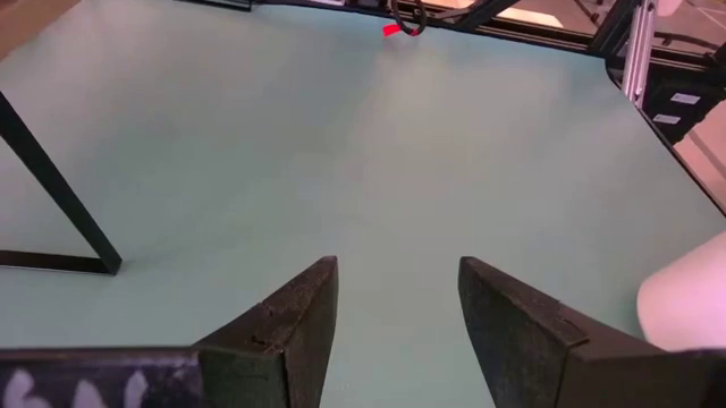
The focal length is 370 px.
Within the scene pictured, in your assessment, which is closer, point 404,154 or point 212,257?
point 212,257

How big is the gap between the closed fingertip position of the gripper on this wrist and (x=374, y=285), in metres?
0.145

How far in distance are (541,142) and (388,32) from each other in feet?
0.815

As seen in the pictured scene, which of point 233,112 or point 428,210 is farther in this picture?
point 233,112

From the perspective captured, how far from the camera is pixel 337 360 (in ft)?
0.703

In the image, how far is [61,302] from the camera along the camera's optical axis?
210 millimetres

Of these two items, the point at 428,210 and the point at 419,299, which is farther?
the point at 428,210

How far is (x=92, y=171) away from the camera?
27.3 centimetres

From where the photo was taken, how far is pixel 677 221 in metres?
0.351

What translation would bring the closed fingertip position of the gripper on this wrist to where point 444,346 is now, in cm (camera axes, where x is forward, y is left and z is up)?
(12.1, -3.9, -6.8)

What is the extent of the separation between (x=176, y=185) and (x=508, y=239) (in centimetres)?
26.4

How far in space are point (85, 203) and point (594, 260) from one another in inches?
15.36

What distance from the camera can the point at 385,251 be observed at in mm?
271

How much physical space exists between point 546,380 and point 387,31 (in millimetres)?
504

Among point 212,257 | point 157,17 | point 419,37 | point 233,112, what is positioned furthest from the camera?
point 419,37

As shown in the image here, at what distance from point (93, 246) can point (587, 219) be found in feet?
1.227

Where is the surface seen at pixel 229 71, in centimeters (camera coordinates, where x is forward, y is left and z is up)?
(38.4, 14.3, 14.3)

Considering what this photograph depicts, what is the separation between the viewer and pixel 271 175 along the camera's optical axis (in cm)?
30.0

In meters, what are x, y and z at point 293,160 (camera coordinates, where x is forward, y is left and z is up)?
(0.316, 0.063, 0.041)

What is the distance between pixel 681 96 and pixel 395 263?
2.117 feet

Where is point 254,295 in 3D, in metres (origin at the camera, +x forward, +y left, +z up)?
(0.232, 0.070, -0.055)

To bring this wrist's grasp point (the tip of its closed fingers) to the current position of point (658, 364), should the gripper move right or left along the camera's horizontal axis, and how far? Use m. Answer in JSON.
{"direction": "right", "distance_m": 0.024}

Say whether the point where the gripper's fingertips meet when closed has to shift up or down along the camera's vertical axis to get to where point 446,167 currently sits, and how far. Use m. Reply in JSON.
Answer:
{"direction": "up", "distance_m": 0.057}

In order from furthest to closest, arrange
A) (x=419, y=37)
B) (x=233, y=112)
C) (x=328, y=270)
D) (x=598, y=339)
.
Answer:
(x=419, y=37) → (x=233, y=112) → (x=328, y=270) → (x=598, y=339)

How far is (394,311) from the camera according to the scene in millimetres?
241

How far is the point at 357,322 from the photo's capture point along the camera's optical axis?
9.12 inches

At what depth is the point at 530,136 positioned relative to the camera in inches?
15.69
